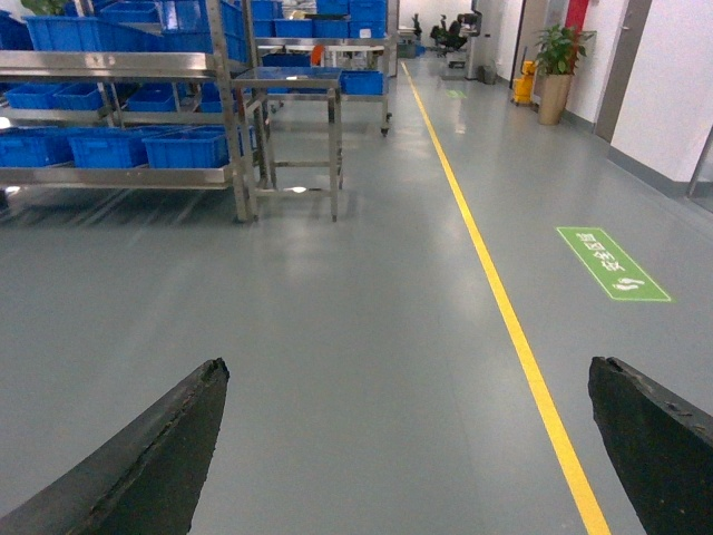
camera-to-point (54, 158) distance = 2.5 m
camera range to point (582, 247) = 2.4 m
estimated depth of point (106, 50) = 2.1 m
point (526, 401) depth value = 1.4 m
